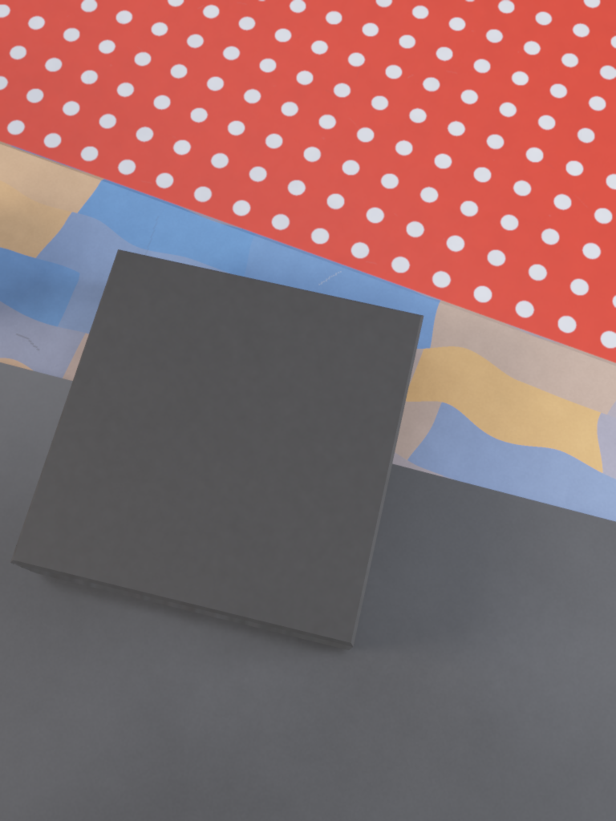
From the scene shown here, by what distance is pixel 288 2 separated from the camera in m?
1.263

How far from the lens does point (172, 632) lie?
0.776ft

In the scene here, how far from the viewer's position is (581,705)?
9.09 inches

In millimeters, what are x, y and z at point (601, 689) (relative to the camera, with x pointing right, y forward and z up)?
(80, 232, -77)

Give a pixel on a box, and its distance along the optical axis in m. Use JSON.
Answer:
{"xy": [225, 449], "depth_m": 0.228}

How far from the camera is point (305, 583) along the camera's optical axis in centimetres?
21.7

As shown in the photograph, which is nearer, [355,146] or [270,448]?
[270,448]

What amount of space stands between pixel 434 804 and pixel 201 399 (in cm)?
12.4

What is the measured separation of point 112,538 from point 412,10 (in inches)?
48.42

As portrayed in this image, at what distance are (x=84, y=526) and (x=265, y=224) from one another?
0.968 meters

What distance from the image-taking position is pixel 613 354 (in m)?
1.090

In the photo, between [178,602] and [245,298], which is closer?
[178,602]

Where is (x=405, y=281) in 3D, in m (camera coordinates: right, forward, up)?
(0.129, 1.121, 0.171)

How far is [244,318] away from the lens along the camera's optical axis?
0.240 metres

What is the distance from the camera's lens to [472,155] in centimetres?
118.1

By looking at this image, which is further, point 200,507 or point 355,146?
point 355,146

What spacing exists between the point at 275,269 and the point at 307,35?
43.12 inches

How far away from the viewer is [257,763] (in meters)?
0.226
